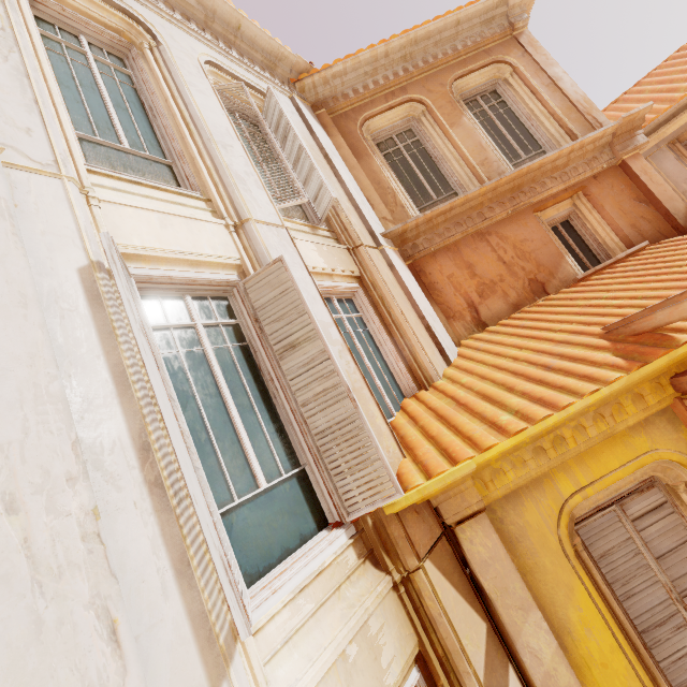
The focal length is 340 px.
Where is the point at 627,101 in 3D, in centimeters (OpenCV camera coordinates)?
(836, -713, 1012)

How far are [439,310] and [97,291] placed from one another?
5.26 meters

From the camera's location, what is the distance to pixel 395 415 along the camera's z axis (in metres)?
4.59

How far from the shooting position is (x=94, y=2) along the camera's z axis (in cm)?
424

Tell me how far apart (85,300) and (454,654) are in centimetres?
386

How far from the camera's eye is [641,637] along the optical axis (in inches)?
136

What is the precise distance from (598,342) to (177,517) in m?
4.49

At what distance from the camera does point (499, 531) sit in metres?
3.52

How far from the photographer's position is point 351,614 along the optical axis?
253 cm

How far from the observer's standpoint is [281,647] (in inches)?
86.2

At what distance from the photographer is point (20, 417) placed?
1635mm

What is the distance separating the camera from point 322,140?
22.2 ft

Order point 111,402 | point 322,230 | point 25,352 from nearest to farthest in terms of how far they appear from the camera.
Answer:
point 25,352 < point 111,402 < point 322,230

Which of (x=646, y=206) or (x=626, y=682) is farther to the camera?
(x=646, y=206)

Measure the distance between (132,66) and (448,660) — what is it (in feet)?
24.6

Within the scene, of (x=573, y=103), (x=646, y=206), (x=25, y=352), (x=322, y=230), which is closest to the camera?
(x=25, y=352)

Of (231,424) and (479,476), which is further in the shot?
(479,476)

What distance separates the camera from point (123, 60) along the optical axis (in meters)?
4.62

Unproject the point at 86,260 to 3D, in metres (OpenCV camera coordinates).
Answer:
(-1.77, -0.57, 2.37)

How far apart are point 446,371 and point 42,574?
187 inches

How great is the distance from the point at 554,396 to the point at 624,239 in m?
5.37

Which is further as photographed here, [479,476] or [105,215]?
[479,476]

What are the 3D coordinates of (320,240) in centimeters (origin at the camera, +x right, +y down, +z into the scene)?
(-34, -152, 508)
